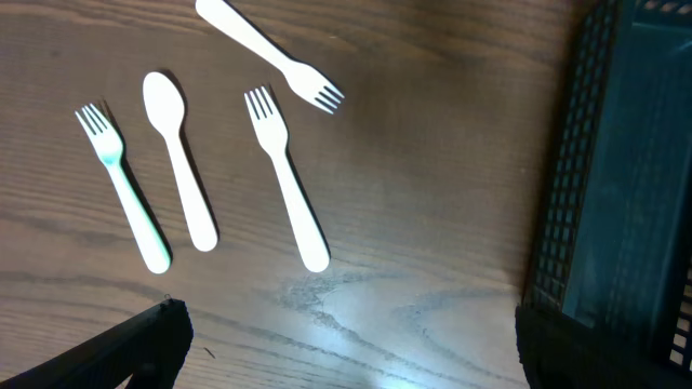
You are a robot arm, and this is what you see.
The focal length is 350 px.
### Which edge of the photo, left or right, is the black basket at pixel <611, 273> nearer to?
right

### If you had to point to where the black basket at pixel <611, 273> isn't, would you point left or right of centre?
left

